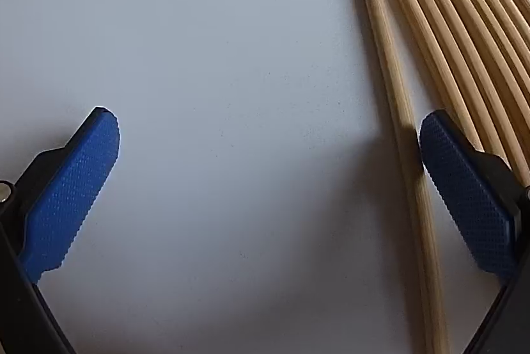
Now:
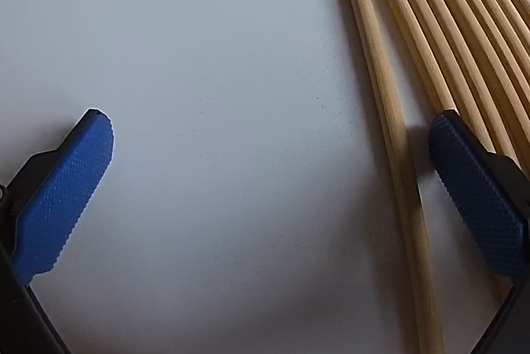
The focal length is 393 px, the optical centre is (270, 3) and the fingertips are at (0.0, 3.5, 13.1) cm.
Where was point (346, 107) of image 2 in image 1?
[361, 114]
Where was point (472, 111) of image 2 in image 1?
[484, 118]
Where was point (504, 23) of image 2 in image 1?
[514, 34]
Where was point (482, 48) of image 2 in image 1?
[493, 58]
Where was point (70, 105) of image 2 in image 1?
[80, 110]
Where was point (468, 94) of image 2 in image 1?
[481, 102]
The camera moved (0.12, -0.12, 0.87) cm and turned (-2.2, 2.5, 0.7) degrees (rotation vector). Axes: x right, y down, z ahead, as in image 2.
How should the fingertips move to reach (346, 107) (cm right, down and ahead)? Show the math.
In image 1: (361, 114)
Lens distortion: too large to triangulate
Estimated depth ~ 12.2 cm
Right of the camera ~ 2.5 cm
Down from the camera ~ 3.4 cm
From the fingertips = (right, down, depth) - fingertips = (2.5, 3.4, 12.2) - (0.0, 3.5, 13.1) = (2.5, -0.1, -0.9) cm
Would closing now pinch that exact spot? maybe
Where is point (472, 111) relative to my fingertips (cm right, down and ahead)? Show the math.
In image 1: (484, 118)
Lens distortion: too large to triangulate
Estimated depth ~ 11.1 cm
Right of the camera ~ 6.5 cm
Down from the camera ~ 3.5 cm
From the fingertips = (right, down, depth) - fingertips = (6.5, 3.5, 11.1) - (0.0, 3.5, 13.1) = (6.5, 0.0, -2.0) cm
Would closing now pinch that exact spot? no
